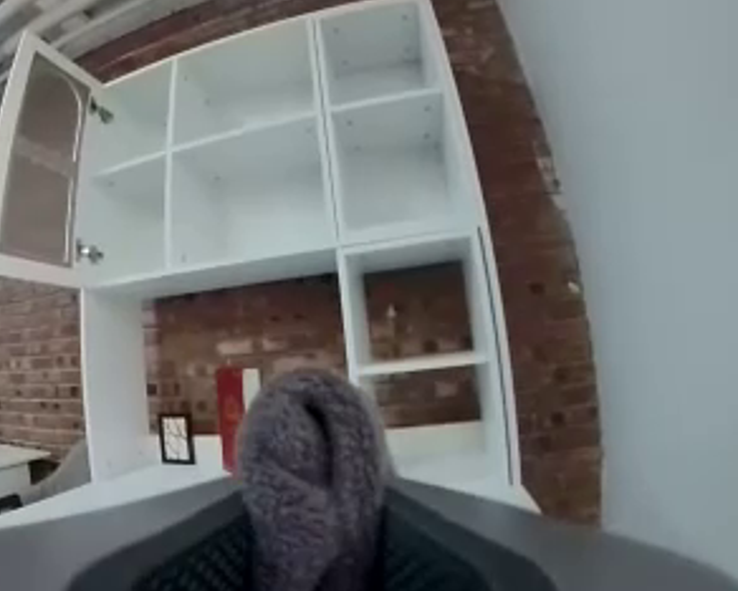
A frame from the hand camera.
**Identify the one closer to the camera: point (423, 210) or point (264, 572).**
Point (264, 572)

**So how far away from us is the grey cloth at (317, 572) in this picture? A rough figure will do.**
Roughly 8 cm

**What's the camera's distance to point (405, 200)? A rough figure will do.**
Roughly 102 cm

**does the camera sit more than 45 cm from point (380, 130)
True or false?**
True

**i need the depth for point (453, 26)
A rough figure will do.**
Roughly 115 cm

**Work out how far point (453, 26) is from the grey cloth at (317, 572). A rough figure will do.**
Roughly 150 cm

